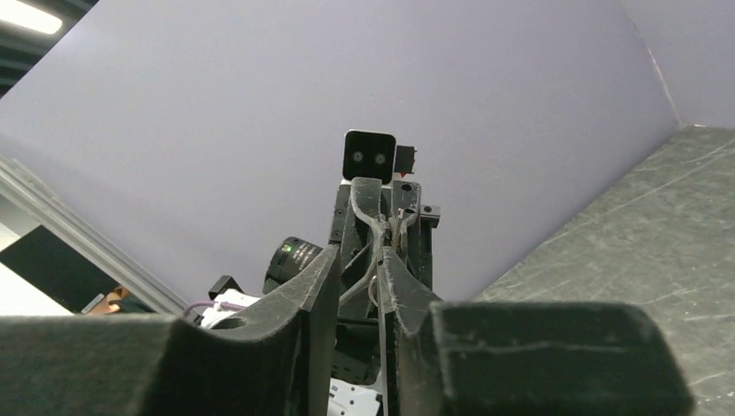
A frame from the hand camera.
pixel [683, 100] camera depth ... 73 centimeters
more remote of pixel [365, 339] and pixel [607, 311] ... Pixel [365, 339]
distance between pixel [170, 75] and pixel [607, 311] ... 76 centimeters
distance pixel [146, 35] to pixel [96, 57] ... 9 centimeters
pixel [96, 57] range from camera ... 63 centimeters
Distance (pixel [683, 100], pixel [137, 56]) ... 102 centimeters
